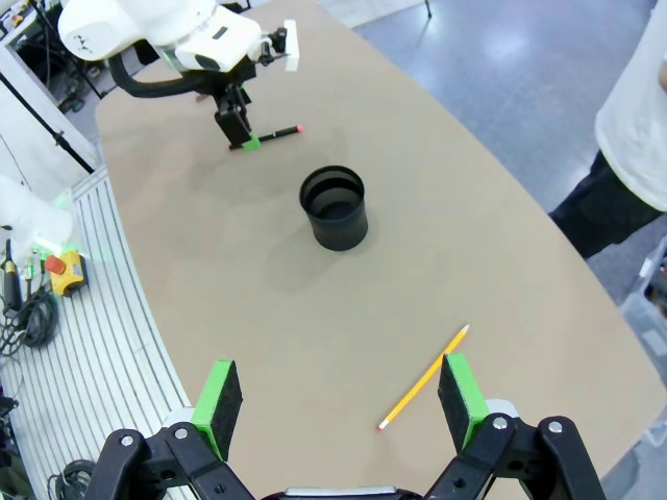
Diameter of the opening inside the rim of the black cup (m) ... 0.075
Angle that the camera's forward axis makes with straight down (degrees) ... 23
